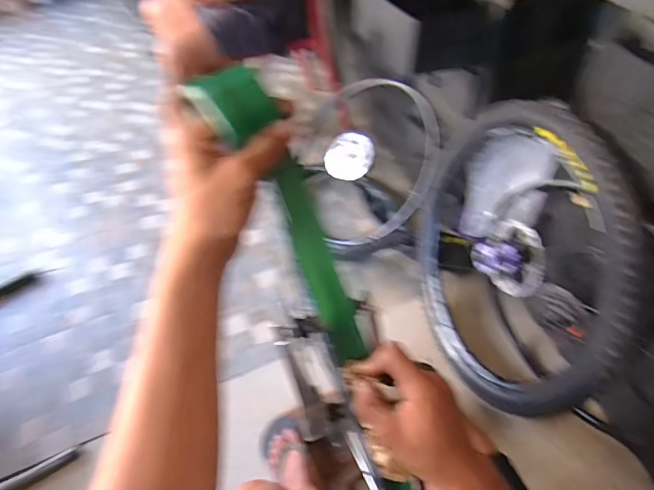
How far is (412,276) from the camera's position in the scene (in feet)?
4.508

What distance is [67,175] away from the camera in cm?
205.4

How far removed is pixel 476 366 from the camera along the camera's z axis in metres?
1.043

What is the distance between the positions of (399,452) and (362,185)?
1277mm

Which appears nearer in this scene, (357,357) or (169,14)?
(357,357)

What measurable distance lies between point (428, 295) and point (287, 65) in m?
1.543

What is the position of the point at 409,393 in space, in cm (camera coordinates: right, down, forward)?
(7.4, 13.1, 36.1)

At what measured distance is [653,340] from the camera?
71.6 cm

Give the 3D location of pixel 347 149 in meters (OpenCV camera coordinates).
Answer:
(0.075, -0.324, 1.402)

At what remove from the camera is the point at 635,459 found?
2.955 feet

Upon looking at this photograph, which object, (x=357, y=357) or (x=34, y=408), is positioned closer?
(x=357, y=357)

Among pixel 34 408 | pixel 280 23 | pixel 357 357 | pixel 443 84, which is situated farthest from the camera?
pixel 280 23

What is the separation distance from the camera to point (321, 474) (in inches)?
38.17

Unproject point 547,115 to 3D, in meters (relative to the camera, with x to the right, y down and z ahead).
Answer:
(0.418, -0.246, 0.748)

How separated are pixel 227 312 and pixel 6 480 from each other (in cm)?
71.5

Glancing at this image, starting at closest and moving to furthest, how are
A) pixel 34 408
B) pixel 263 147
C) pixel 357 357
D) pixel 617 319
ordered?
pixel 263 147
pixel 357 357
pixel 617 319
pixel 34 408

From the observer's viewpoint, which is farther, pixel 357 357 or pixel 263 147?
pixel 357 357

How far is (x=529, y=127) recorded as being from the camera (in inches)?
30.99

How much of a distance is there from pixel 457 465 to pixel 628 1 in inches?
28.00

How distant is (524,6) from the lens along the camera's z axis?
0.885 metres

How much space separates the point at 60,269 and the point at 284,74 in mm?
1382

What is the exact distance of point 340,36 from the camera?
1956mm

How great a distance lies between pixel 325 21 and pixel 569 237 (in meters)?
1.422
